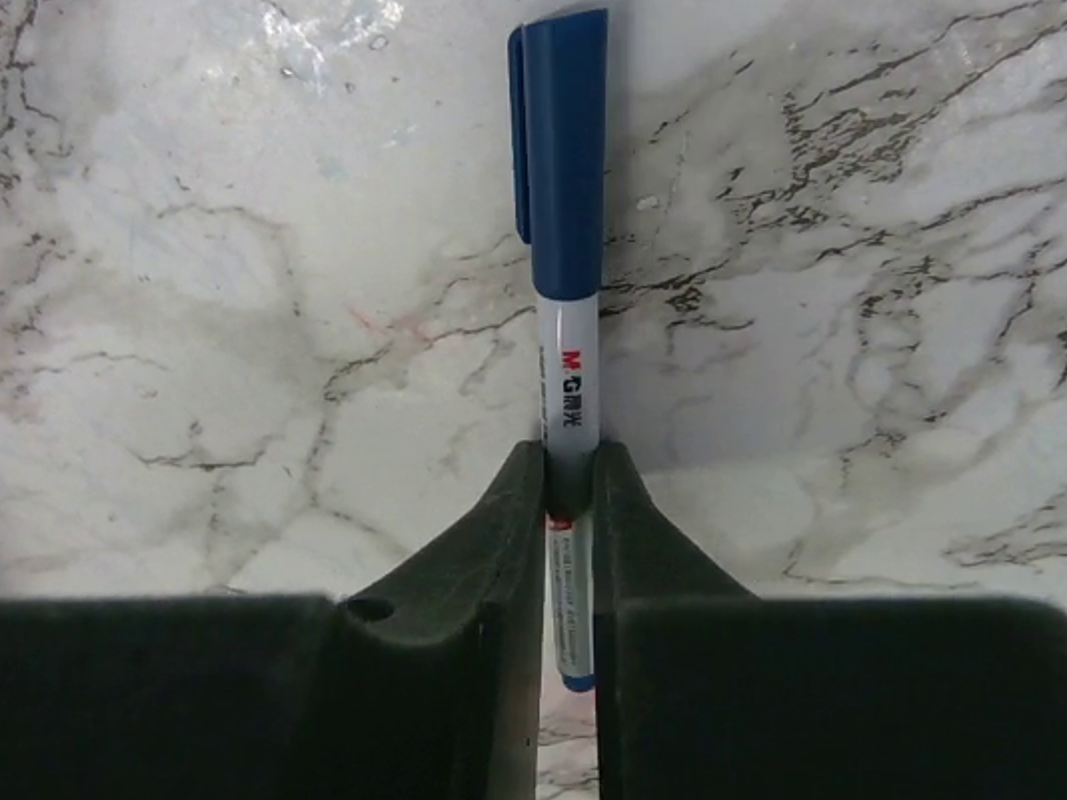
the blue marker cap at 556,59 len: 4.1 centimeters
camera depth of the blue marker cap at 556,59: 10.5 centimeters
